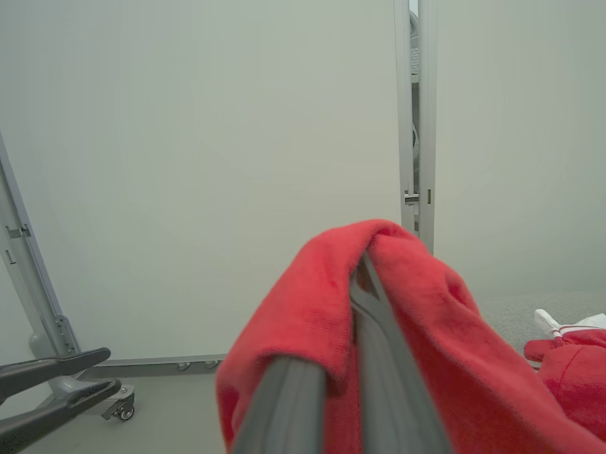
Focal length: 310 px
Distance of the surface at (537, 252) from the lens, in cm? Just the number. 70.2
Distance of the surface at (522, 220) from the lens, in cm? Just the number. 68.6
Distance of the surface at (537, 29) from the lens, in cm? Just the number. 57.5
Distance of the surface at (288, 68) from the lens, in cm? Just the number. 66.3
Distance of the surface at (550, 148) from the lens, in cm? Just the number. 63.6
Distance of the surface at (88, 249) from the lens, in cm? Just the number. 82.6
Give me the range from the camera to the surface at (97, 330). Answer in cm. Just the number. 89.4
